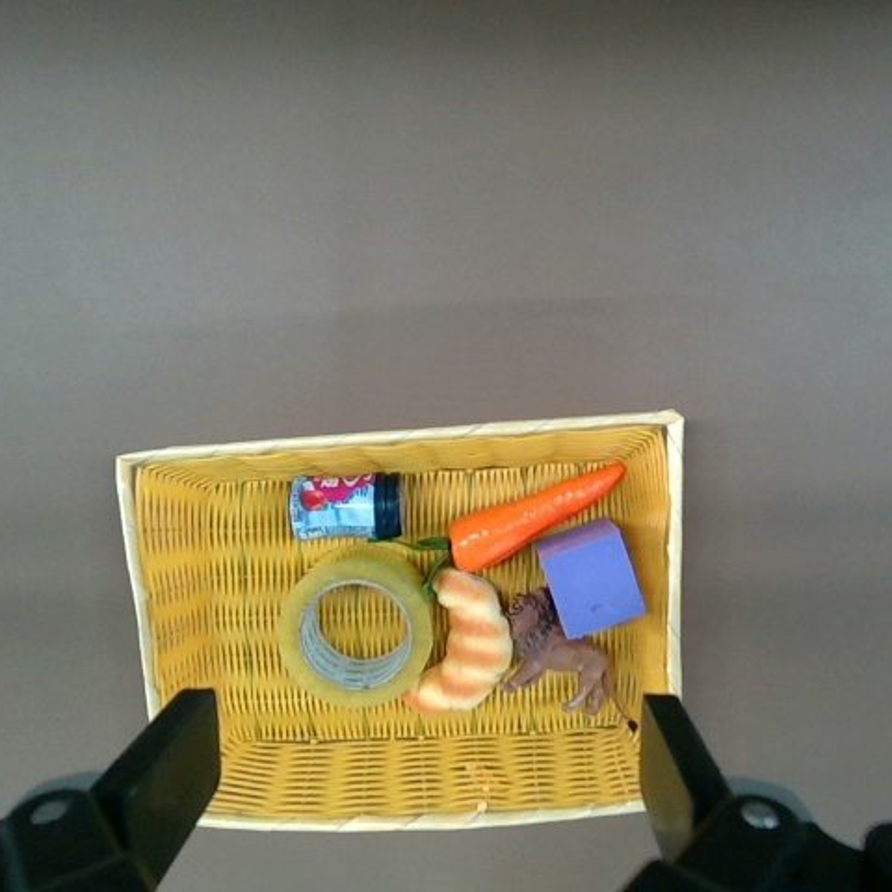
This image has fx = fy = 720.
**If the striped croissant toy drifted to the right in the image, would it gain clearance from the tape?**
yes

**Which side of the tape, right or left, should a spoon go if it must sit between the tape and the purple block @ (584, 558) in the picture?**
right

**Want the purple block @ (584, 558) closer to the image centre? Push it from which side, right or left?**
right

